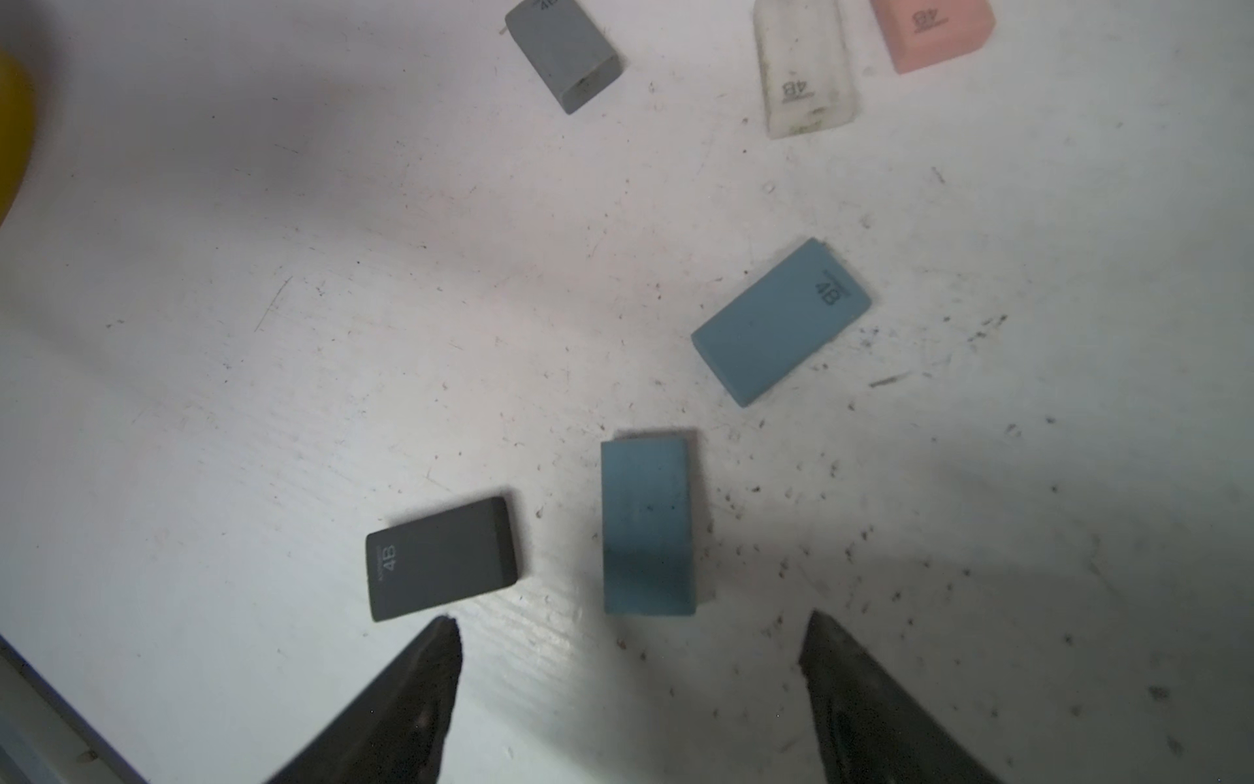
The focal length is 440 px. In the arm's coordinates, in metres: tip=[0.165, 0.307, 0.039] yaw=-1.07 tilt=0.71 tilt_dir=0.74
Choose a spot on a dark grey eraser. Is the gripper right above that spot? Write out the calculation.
Dark grey eraser: at (559, 39)
Spot straight below the gripper: (649, 611)
Offset right in the image ≈ -0.033 m
Offset up in the image ≈ 0.178 m
Image right, in the arm's axes = (cos(yaw), sin(yaw)) = (cos(-1.07), sin(-1.07)) = (0.480, -0.877)
Image up, in the arm's axes = (-sin(yaw), cos(yaw)) = (0.877, 0.480)
Move = offset right × image right + offset up × image up = -0.033 × (0.480, -0.877) + 0.178 × (0.877, 0.480) = (0.140, 0.114) m
Target = tip + move = (0.165, 0.307) + (0.140, 0.114) = (0.305, 0.421) m
Distance to move = √(0.140² + 0.114²) = 0.181 m
Lined up (within 0.02 m)? 0.181 ≥ 0.02, so no
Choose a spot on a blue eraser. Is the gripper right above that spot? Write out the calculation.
Blue eraser: at (807, 300)
Spot straight below the gripper: (649, 611)
Offset right in the image ≈ 0.045 m
Offset up in the image ≈ 0.079 m
Image right, in the arm's axes = (cos(yaw), sin(yaw)) = (cos(-1.07), sin(-1.07)) = (0.480, -0.877)
Image up, in the arm's axes = (-sin(yaw), cos(yaw)) = (0.877, 0.480)
Move = offset right × image right + offset up × image up = 0.045 × (0.480, -0.877) + 0.079 × (0.877, 0.480) = (0.091, -0.002) m
Target = tip + move = (0.165, 0.307) + (0.091, -0.002) = (0.256, 0.305) m
Distance to move = √(0.091² + (-0.002)²) = 0.091 m
Lined up (within 0.02 m)? 0.091 ≥ 0.02, so no
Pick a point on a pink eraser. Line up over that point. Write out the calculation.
Pink eraser: at (934, 31)
Spot straight below the gripper: (649, 611)
Offset right in the image ≈ 0.086 m
Offset up in the image ≈ 0.156 m
Image right, in the arm's axes = (cos(yaw), sin(yaw)) = (cos(-1.07), sin(-1.07)) = (0.480, -0.877)
Image up, in the arm's axes = (-sin(yaw), cos(yaw)) = (0.877, 0.480)
Move = offset right × image right + offset up × image up = 0.086 × (0.480, -0.877) + 0.156 × (0.877, 0.480) = (0.178, -0.001) m
Target = tip + move = (0.165, 0.307) + (0.178, -0.001) = (0.343, 0.306) m
Distance to move = √(0.178² + (-0.001)²) = 0.178 m
Lined up before the move (within 0.02 m)? 0.178 ≥ 0.02, so no
